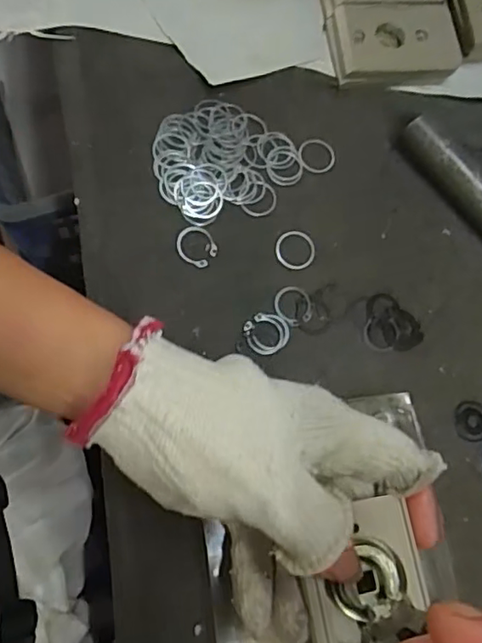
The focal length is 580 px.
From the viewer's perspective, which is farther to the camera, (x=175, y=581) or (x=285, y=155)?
(x=285, y=155)

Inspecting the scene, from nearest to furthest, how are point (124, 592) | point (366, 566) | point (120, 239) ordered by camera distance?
point (366, 566) < point (124, 592) < point (120, 239)

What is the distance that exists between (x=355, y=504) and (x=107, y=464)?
12.5 centimetres

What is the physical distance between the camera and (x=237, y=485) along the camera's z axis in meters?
0.205

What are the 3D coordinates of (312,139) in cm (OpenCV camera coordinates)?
(4.4, -11.5, 36.4)

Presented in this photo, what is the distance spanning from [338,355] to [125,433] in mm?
154

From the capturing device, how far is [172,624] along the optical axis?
284 millimetres

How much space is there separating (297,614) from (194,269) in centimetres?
18.4

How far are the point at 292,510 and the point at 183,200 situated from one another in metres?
0.198

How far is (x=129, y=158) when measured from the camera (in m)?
0.342

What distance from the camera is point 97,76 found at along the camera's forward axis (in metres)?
0.352

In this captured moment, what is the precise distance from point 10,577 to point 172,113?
28.2 cm

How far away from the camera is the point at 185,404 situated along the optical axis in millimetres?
215

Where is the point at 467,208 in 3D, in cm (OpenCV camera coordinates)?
(13.6, -6.8, 35.5)

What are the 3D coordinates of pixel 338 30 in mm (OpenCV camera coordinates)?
(63, -189, 374)

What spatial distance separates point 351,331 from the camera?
1.117 feet

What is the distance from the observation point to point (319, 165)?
0.364 meters

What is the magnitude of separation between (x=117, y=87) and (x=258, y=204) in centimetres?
11.5

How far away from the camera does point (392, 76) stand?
37.7cm

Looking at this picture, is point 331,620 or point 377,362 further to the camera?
point 377,362

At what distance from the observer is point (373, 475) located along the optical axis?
248mm

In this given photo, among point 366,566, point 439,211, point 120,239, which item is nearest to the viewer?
point 366,566

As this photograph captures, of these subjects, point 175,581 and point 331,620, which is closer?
point 331,620
